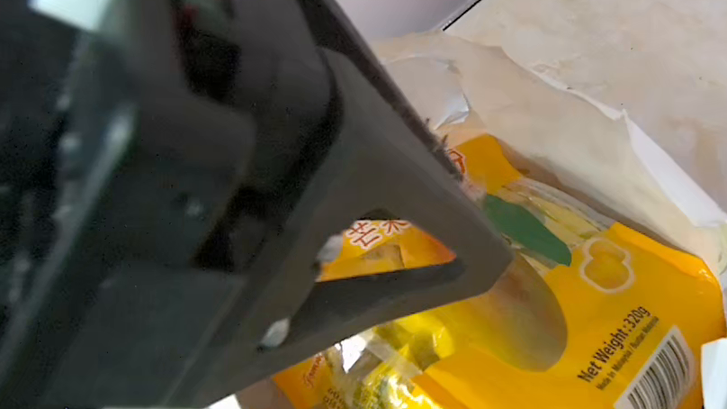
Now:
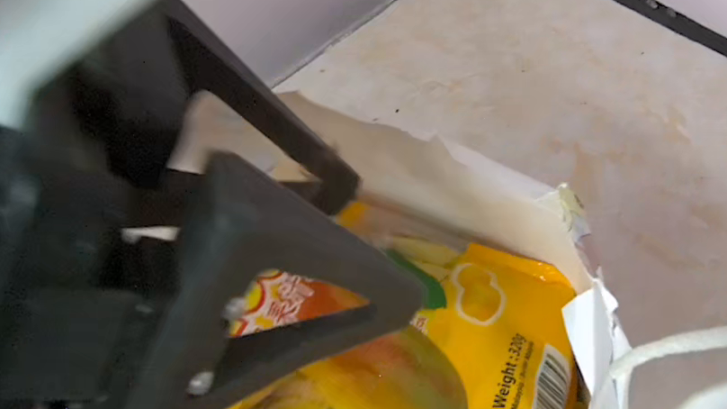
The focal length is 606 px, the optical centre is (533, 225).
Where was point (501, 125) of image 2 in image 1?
[614, 105]
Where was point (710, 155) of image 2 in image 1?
out of view
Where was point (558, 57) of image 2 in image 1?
[667, 32]
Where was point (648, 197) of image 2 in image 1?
out of view
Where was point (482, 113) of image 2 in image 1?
[594, 94]
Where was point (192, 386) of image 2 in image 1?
moved
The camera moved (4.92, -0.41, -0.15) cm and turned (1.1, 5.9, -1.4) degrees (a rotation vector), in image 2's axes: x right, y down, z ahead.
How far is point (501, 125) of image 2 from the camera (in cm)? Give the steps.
Same point in image 1: (614, 105)
Lens distortion: small
Without the rotation = (614, 105) rotated by (-1.1, -5.9, 1.4) degrees = (554, 119)
Parallax in x = 554 - 501 = 53 px
Pixels from centre = 554 - 533 = 21 px
Depth = (focal length * move right - pixels from centre * move ahead) / parallax = (606 * 4.92 - 21 * (-0.15)) / 53 = (2981.52 - (-3.15)) / 53 = 2984.67 / 53 = 56.3 cm
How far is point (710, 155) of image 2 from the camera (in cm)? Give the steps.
Same point in image 1: out of view, so can't triangulate
Depth by eye ≈ 53.1 cm
